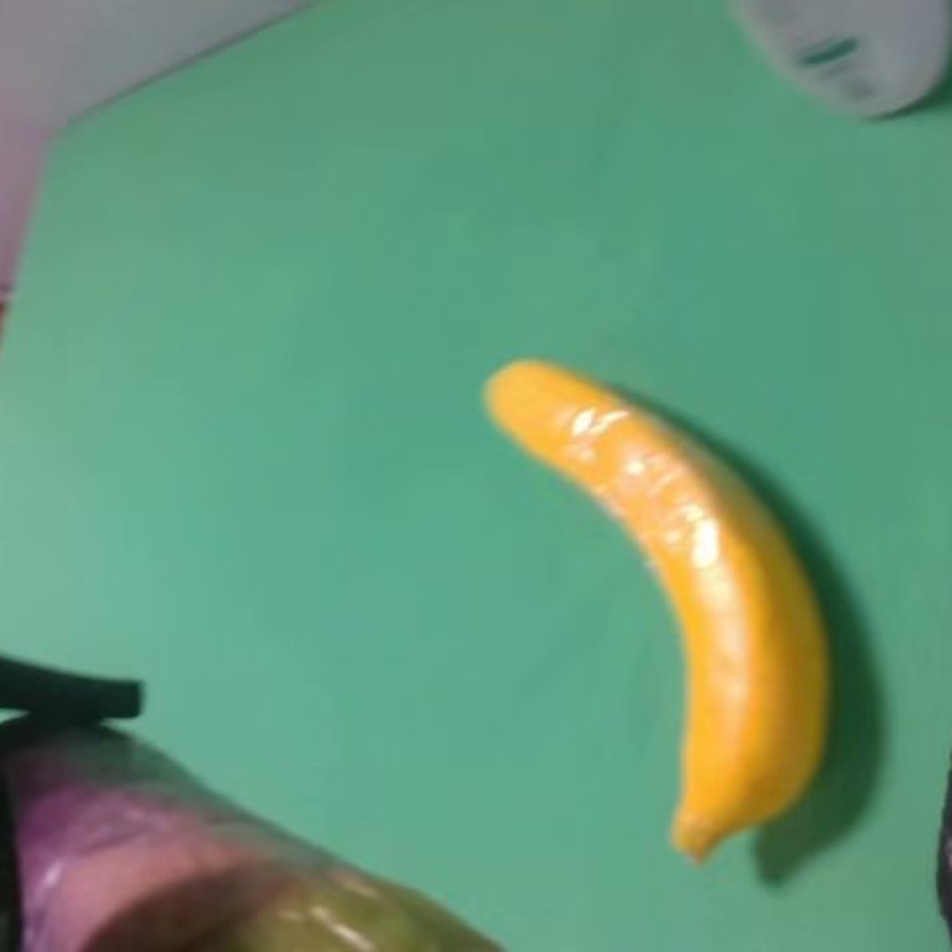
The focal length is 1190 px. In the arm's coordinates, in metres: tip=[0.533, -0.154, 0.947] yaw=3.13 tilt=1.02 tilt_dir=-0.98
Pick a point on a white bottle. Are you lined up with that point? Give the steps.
White bottle: pixel (845, 44)
Spot straight below the gripper: right of the image
Offset right in the image ~ -0.022 m
Offset up in the image ~ 0.236 m
Image right, in the arm's axes = (cos(yaw), sin(yaw)) = (cos(3.13), sin(3.13)) = (-1.000, 0.012)
Image up, in the arm's axes = (-sin(yaw), cos(yaw)) = (-0.012, -1.000)
Move = offset right * image right + offset up * image up = -0.022 * (-1.000, 0.012) + 0.236 * (-0.012, -1.000) = (0.019, -0.236) m
Goal = tip + move = (0.533, -0.154) + (0.019, -0.236) = (0.552, -0.390) m
Length of the move = sqrt(0.019**2 + (-0.236)**2) = 0.237 m
Lined up (within 0.02 m)? 0.237 >= 0.02, so no
